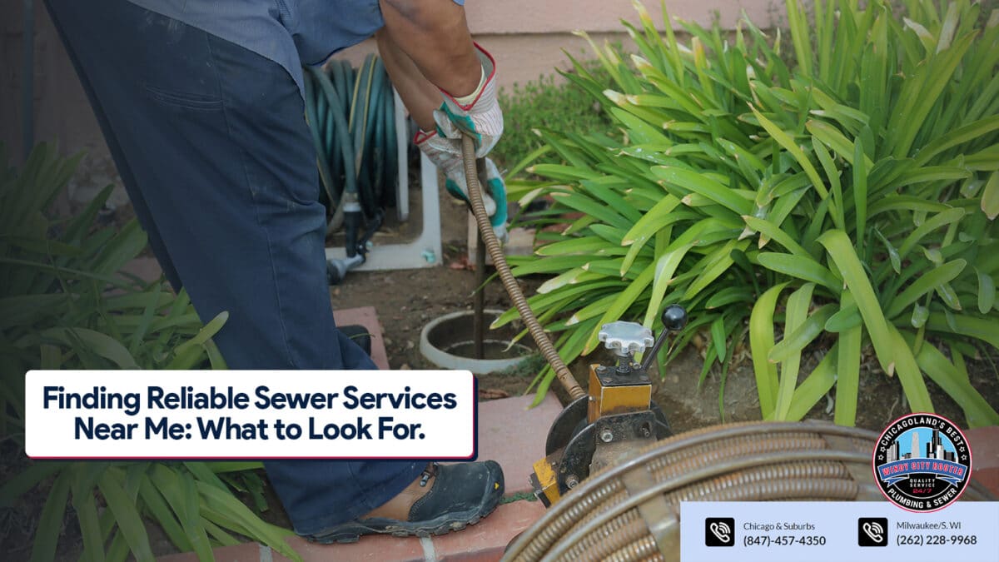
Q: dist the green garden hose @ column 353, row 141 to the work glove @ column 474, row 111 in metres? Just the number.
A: 0.86
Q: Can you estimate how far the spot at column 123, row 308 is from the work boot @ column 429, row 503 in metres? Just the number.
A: 0.56
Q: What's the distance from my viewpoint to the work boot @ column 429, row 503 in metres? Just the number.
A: 1.83
